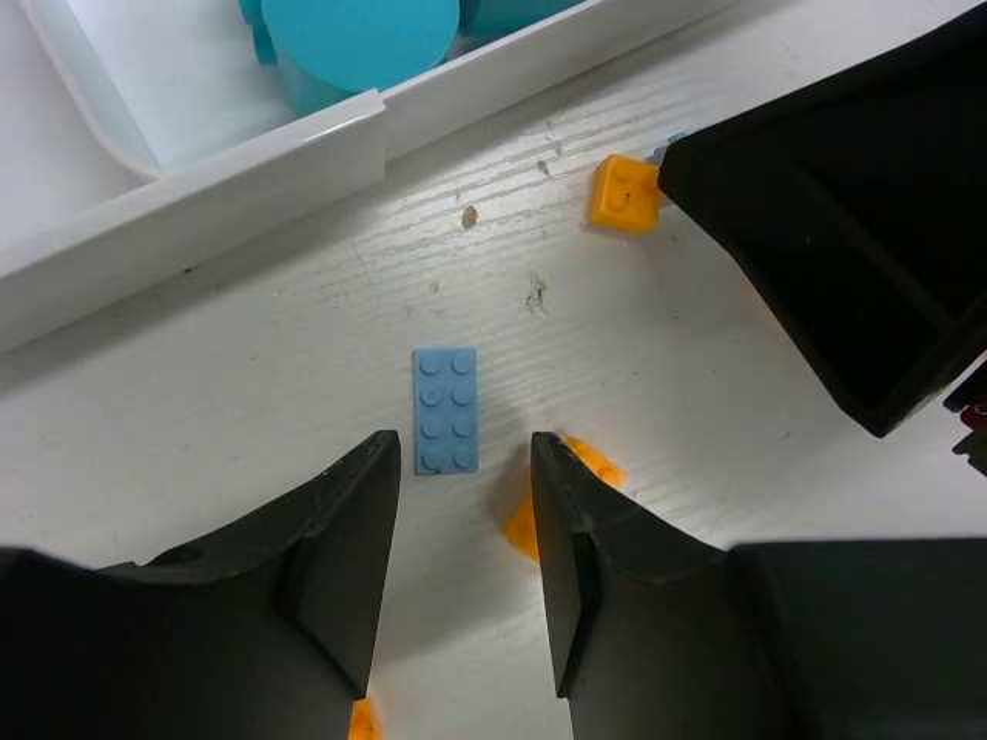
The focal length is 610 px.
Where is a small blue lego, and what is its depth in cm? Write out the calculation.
Pixel: (448, 420)
Edge pixels: (445, 349), (447, 472)
Size in the image = sqrt((447 - 445)^2 + (472 - 349)^2) = 123 px
True size ≈ 3.2 cm
Depth = focal length * true size / size in the image = 610 * 3.2 / 123 = 15.9 cm
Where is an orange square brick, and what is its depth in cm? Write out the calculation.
Pixel: (625, 204)
Edge pixels: (621, 230), (633, 160)
Size in the image = sqrt((633 - 621)^2 + (230 - 160)^2) = 71 px
True size ≈ 1.8 cm
Depth = focal length * true size / size in the image = 610 * 1.8 / 71 = 15.5 cm
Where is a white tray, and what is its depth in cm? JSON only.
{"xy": [173, 93], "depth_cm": 14.0}
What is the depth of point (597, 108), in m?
0.163
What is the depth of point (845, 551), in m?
0.034
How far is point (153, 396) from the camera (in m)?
0.143
